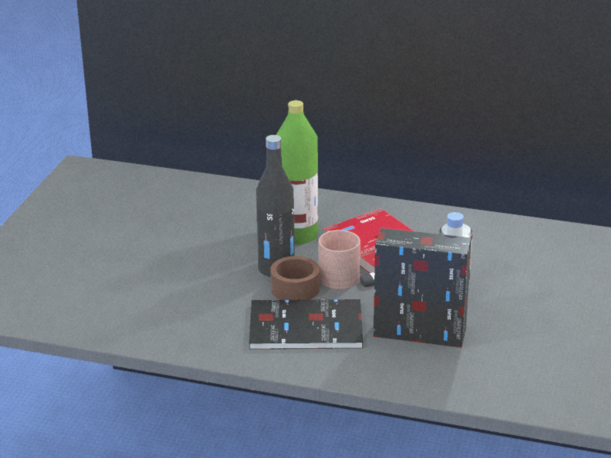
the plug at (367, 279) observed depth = 2.8m
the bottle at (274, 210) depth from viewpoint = 2.8m
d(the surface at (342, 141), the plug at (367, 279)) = 0.6m
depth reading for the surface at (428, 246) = 2.6m
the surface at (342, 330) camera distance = 2.7m
